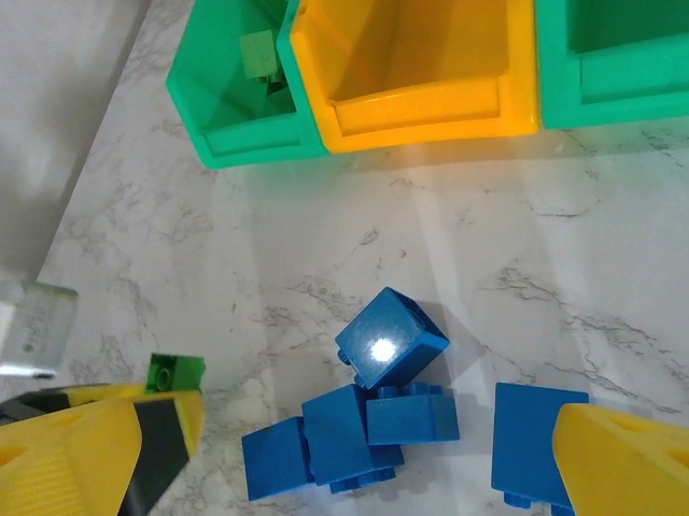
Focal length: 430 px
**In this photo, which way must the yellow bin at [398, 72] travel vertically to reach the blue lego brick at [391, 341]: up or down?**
down

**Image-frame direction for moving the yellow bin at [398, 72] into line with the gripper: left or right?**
left

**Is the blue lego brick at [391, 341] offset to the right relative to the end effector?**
Yes.

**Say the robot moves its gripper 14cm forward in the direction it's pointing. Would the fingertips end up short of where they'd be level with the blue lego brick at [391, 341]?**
No.

